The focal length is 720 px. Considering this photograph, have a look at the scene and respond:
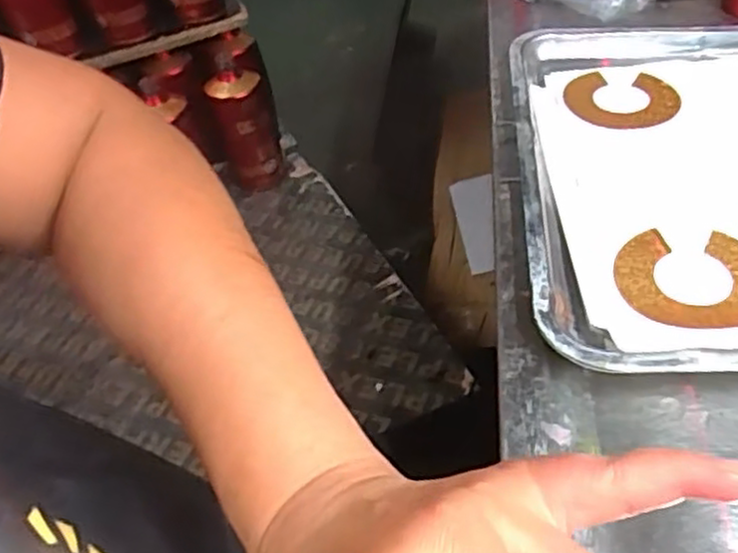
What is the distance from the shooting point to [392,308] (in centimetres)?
90.2

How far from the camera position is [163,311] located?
29.2 cm

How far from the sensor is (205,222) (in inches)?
12.21

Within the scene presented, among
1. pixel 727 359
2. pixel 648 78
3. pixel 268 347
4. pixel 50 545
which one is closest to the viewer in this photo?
pixel 50 545

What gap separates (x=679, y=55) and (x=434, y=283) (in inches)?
30.74

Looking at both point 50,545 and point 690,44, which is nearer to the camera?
point 50,545

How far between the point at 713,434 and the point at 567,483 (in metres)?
0.145

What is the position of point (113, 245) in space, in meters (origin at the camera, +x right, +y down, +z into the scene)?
(-0.100, -0.013, 0.304)

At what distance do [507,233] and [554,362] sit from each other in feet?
0.332

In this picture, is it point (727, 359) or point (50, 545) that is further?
point (727, 359)

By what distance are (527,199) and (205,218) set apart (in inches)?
7.48

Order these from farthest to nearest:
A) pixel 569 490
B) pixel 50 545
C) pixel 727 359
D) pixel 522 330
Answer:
pixel 522 330 → pixel 727 359 → pixel 50 545 → pixel 569 490

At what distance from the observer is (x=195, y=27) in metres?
1.070

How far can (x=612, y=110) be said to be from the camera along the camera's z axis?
1.678ft

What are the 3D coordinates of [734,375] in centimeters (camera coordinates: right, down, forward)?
(16.9, 4.6, 31.9)

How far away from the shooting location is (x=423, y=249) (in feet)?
5.039

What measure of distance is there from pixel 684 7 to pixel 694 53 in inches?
4.56

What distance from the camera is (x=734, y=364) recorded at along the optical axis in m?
0.320

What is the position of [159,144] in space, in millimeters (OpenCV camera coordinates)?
(-92, -60, 336)

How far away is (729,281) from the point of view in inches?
14.60

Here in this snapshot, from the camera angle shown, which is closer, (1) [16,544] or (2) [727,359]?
(1) [16,544]

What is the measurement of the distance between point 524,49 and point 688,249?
24.1cm

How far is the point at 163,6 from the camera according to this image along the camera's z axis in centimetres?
104.5
